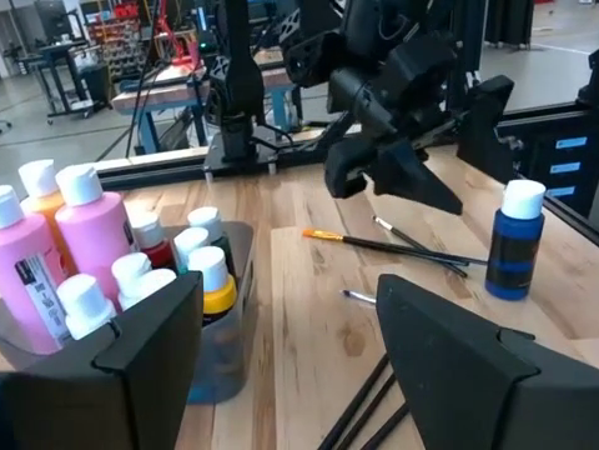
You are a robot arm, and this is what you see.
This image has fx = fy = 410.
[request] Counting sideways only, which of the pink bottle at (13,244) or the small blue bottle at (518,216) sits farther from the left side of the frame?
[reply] the small blue bottle
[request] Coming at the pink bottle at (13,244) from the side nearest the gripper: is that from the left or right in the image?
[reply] right
